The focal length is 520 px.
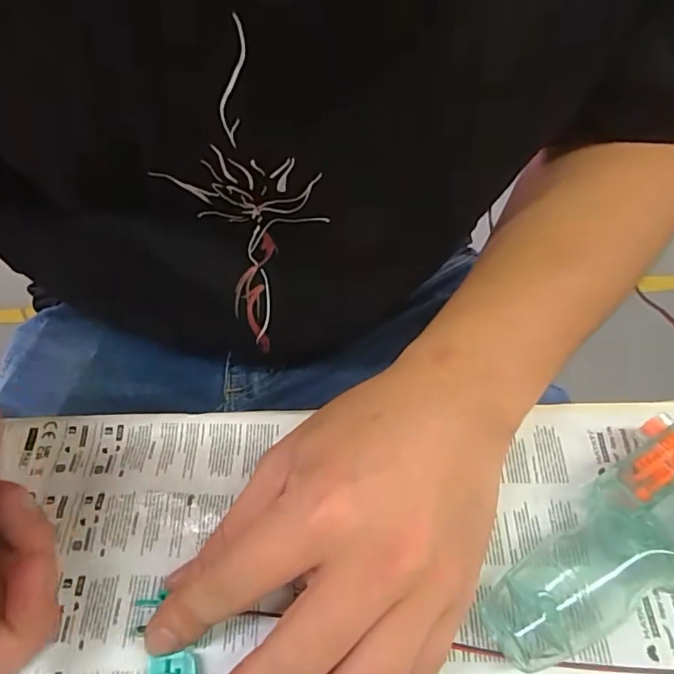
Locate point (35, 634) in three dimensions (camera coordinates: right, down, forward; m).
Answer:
(-0.096, 0.095, 0.150)

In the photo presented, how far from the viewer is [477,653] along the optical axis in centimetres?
18.0

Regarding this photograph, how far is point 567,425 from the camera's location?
0.238 meters

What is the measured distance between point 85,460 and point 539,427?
0.685 ft

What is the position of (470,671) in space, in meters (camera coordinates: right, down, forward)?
(0.049, 0.123, 0.177)

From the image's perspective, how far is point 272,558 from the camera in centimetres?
15.2

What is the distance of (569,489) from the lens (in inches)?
8.65

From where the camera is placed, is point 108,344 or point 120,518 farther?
point 108,344

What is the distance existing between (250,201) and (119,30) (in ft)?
0.349

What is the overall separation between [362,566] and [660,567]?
113 mm

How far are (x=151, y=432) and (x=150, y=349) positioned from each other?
0.126 metres

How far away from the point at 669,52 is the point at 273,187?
18.5 cm

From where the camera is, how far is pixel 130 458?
229 mm

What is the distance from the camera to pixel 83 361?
0.354 m

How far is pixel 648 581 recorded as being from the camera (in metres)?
0.182

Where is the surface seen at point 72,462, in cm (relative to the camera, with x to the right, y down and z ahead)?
(-12.3, 6.0, 22.9)

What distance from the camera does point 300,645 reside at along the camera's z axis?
0.471ft

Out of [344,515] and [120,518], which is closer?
[344,515]

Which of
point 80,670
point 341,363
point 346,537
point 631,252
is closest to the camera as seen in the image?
point 346,537

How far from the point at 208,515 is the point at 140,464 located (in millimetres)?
42

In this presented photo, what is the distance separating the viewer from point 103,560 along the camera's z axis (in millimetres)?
200

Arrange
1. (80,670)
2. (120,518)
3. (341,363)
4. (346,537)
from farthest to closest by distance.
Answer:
(341,363) → (120,518) → (80,670) → (346,537)

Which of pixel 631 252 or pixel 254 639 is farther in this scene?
pixel 631 252
